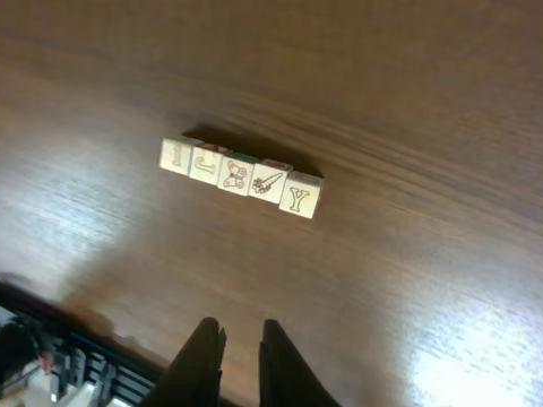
<question>Depth to the point at 368,269, please.</question>
<answer>It's roughly 35.1 centimeters from the lens.</answer>
<question>Checking: how far is the point at 375,279 from my camera right now?</question>
<answer>Close to 35.2 centimeters.</answer>
<question>I want to know how far the point at 299,54 is from the camera.</question>
<answer>Close to 31.6 centimeters.</answer>
<question>Which one is farther, camera-wise: the point at 129,309 or the point at 523,164?</question>
<answer>The point at 129,309, it's more distant.</answer>
<question>What's the camera depth reading for the point at 410,207?</question>
<answer>I'd say 32.7 centimeters.</answer>
